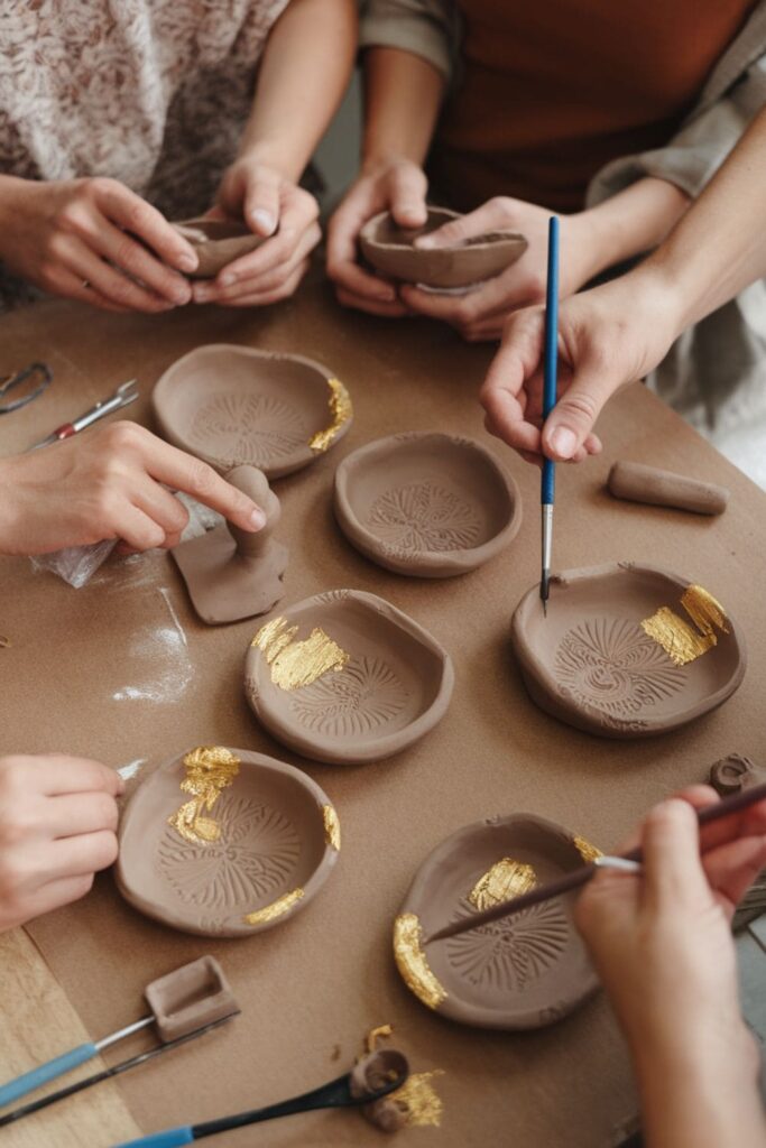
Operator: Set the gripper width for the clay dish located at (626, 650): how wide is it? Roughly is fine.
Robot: 10cm
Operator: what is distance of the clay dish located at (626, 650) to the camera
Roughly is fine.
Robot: 70cm
